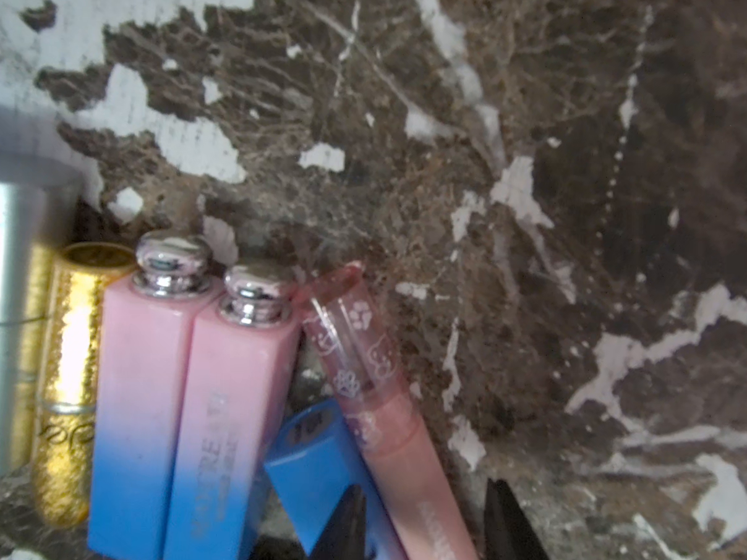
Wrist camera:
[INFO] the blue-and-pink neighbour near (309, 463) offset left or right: 28 millimeters to the left
